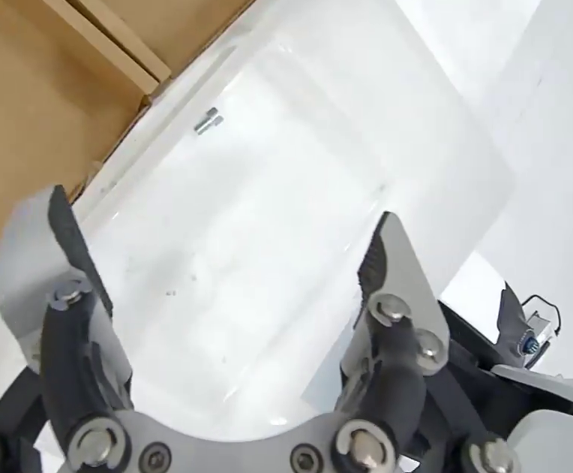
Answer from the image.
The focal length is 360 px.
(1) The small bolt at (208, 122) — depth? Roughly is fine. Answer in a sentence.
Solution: It's 26 centimetres away.
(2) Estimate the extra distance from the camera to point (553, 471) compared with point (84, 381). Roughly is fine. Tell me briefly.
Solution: Around 26 centimetres deeper.
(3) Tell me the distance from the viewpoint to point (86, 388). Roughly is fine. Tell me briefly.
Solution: About 7 centimetres.
